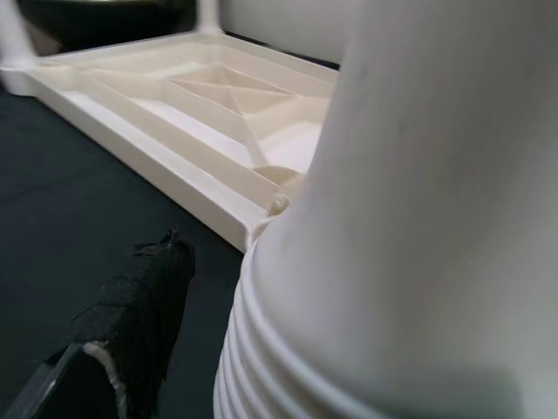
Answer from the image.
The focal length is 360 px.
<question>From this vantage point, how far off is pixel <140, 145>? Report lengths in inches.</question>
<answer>13.5 inches</answer>
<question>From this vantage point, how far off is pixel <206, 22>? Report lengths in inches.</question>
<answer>26.0 inches</answer>
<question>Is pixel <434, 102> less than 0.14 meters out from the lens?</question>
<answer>yes</answer>
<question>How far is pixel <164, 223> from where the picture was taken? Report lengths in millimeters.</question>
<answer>298 millimeters</answer>
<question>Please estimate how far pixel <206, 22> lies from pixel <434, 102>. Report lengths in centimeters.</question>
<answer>68.8 centimeters</answer>
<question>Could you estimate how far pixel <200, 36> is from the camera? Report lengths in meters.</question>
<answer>0.624 meters</answer>
